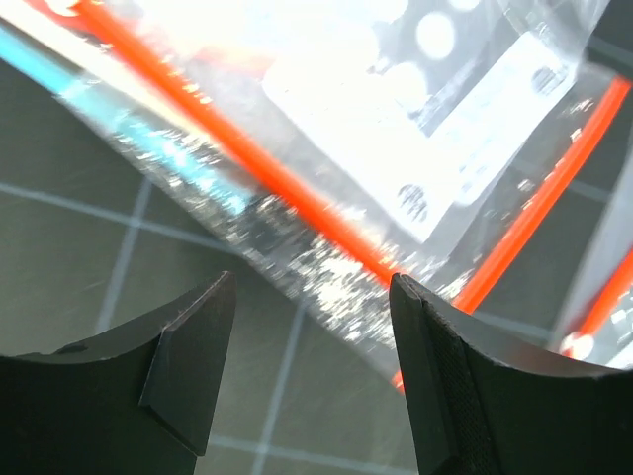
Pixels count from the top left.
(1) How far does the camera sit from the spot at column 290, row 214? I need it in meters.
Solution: 0.229m, roughly.
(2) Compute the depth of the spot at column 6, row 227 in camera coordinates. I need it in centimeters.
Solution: About 20.0cm from the camera.
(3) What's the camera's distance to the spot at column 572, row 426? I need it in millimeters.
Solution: 47mm or so.
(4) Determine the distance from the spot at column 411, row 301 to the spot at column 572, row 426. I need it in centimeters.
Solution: Approximately 6.9cm.
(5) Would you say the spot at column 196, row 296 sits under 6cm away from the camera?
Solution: No
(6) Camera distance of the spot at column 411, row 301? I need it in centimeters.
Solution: Maybe 11.6cm.
